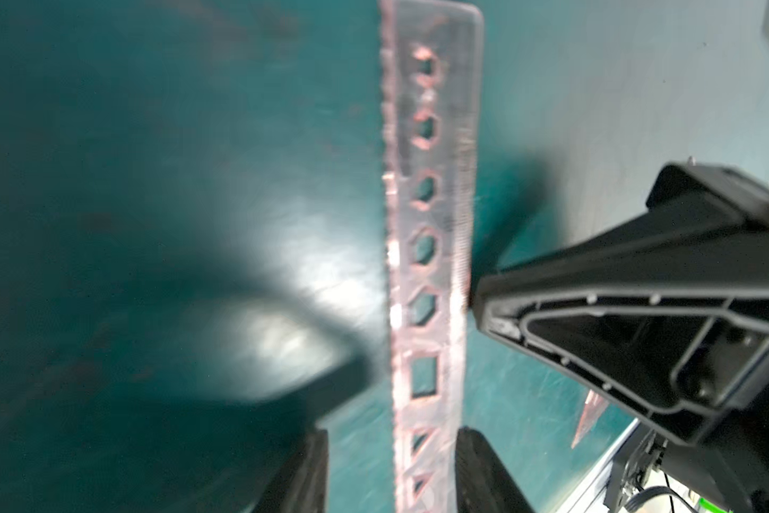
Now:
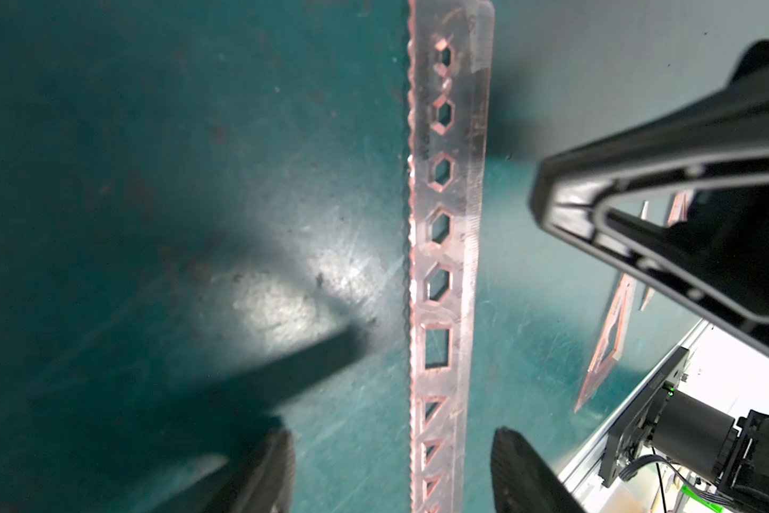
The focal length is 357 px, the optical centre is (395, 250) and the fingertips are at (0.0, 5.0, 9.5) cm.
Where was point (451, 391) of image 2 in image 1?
[441, 422]
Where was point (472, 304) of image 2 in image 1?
[463, 329]
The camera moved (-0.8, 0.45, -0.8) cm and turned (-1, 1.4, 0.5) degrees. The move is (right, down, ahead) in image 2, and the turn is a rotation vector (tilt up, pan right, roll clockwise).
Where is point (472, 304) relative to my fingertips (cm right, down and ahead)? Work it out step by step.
Match in image 1: (463, 329)
Lens distortion: small
Corrected for the turn = (463, 329) rotated by (1, -1.4, -0.5) degrees = (454, 322)
Shift in x = 454 - 472 = -18 px
Pixels from centre = 454 - 395 = 59 px
Depth = (focal length · move right - pixels from centre · move ahead) / shift = (357 · (-0.8) - 59 · (-0.8)) / (-18) = (-285.6 - (-47.2)) / (-18) = -238.4 / (-18) = 13.2 cm
Right of the camera = (x - centre x) · depth / focal length = (472 - 395) · 13.2 / 357 = 2.8 cm
Down from the camera = (y - centre y) · depth / focal length = (304 - 250) · 13.2 / 357 = 2.0 cm
Offset = (right, down, depth) - fingertips = (2.8, 2.0, 13.2) - (0.0, 5.0, 9.5) = (2.8, -3.0, 3.7) cm
Between the fingers? no
